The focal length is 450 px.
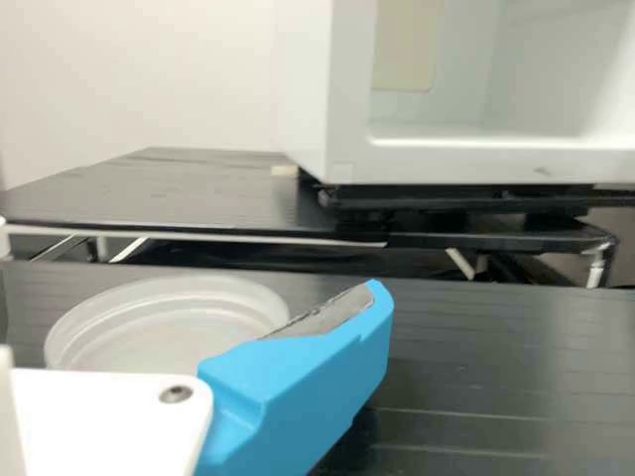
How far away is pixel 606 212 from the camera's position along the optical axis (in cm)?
40.7

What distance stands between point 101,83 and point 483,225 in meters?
0.768

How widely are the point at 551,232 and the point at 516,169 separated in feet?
0.209

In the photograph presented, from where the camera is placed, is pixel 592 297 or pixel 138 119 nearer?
pixel 592 297

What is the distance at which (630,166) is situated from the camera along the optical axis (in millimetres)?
388

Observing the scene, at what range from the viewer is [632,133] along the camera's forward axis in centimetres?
41.5

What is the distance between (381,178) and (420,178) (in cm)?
3.3

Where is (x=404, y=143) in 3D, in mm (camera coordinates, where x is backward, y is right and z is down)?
(-357, 69, -75)

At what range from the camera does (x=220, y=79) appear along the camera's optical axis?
846mm

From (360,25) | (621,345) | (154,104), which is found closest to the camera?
(621,345)

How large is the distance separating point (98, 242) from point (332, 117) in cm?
22.3

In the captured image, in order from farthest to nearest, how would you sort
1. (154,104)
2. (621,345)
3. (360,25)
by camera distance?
1. (154,104)
2. (360,25)
3. (621,345)

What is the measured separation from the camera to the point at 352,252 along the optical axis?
1.252 ft

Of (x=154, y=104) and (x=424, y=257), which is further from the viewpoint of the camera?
(x=154, y=104)

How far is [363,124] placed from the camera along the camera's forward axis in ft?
1.133

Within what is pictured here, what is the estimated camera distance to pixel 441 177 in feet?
1.210

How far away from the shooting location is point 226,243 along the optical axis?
1.255 ft

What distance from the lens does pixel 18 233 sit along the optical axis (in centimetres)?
38.6

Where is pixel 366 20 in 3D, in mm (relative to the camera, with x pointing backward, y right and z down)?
(-322, 35, -155)

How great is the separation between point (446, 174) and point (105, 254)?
0.292 meters

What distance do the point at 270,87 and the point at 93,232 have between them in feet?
1.818

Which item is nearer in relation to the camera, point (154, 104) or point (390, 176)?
point (390, 176)

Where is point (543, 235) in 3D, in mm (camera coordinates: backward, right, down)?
(-378, 190, -2)
